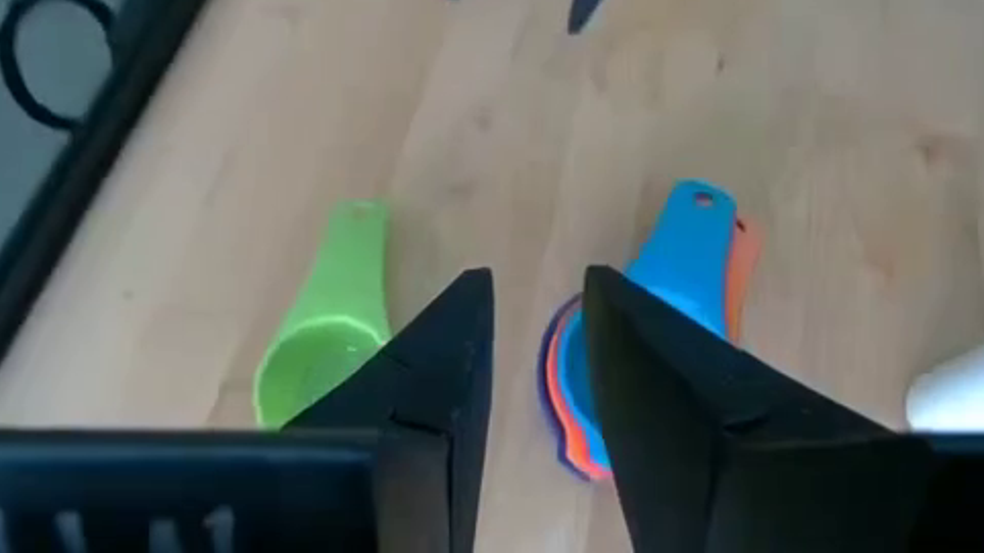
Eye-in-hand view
1. Relative to the gripper's current aim, how far over and up or down is the green cup? Reply in plain English.
Needs 81 mm to the left and 117 mm down to point at the green cup.
2. how much further forward from fingertips to the green cup
Tell me briefly.
177 mm.
